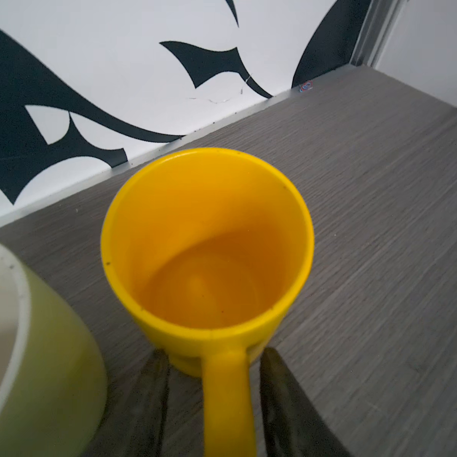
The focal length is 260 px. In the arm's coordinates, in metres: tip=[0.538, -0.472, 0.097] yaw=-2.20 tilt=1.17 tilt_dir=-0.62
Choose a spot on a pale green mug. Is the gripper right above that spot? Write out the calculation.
Pale green mug: at (11, 376)
Going straight down, the gripper lands at: (210, 366)
Error right in the picture ≈ -0.051 m
Error up in the picture ≈ -0.008 m
Picture right, in the arm's axes = (cos(yaw), sin(yaw)) = (cos(-2.20), sin(-2.20)) = (-0.589, -0.808)
Picture up, in the arm's axes = (-sin(yaw), cos(yaw)) = (0.808, -0.589)
Move = error right × picture right + error up × picture up = -0.051 × (-0.589, -0.808) + (-0.008) × (0.808, -0.589) = (0.024, 0.046) m
Goal = tip + move = (0.538, -0.472) + (0.024, 0.046) = (0.562, -0.426) m
Length of the move = √(0.024² + 0.046²) = 0.052 m
Lined up (within 0.02 m)? 0.052 ≥ 0.02, so no
